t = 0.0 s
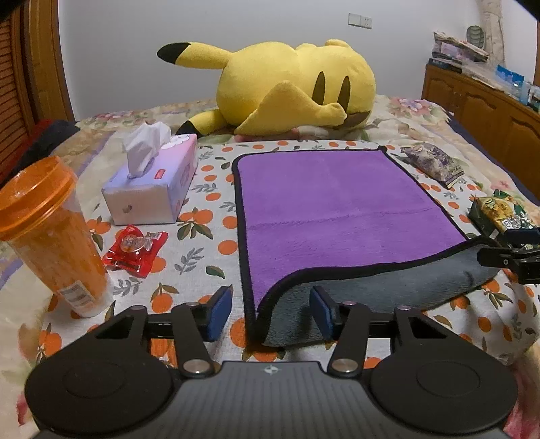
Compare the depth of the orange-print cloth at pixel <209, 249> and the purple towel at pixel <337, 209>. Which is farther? the purple towel
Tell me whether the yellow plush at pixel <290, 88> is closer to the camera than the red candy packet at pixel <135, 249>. no
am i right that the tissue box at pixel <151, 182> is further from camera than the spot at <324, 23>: no
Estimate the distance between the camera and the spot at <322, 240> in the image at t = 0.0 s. 26.4 centimetres
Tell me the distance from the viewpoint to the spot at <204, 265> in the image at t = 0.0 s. 24.2 centimetres
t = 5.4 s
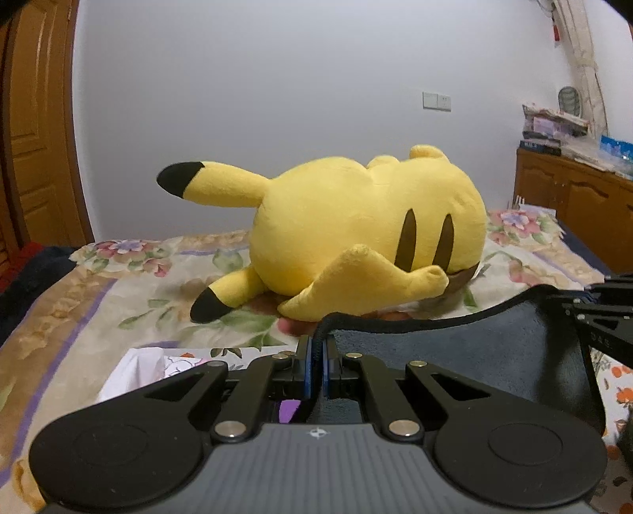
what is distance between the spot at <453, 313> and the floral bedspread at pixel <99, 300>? 63.4 centimetres
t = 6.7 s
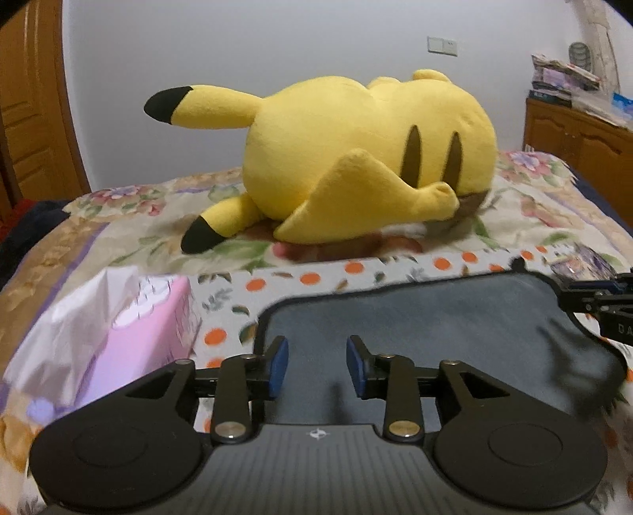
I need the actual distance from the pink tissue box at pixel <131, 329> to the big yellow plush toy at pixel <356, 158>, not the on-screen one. 24.2 centimetres
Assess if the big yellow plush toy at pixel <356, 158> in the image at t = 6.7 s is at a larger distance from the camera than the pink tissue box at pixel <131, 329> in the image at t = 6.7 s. yes
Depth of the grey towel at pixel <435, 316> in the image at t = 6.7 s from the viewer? 23.7 centimetres
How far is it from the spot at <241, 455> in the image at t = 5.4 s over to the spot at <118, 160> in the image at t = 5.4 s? 171.9 centimetres
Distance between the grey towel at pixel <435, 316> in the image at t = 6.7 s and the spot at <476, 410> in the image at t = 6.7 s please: 18.6 centimetres
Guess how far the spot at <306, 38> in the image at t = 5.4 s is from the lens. 108.9 centimetres
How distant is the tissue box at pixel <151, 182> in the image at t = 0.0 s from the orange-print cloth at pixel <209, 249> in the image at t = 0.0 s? 10.1 centimetres
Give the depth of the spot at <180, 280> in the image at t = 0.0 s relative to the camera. 22.7 centimetres
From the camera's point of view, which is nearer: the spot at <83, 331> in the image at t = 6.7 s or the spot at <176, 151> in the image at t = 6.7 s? the spot at <83, 331> in the image at t = 6.7 s
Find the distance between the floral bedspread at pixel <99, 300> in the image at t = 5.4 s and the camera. 44.1 centimetres
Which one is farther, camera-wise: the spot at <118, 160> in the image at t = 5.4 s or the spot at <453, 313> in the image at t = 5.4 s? the spot at <118, 160> in the image at t = 5.4 s
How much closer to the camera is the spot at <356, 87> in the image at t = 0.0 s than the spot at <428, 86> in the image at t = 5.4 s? 75.4 centimetres
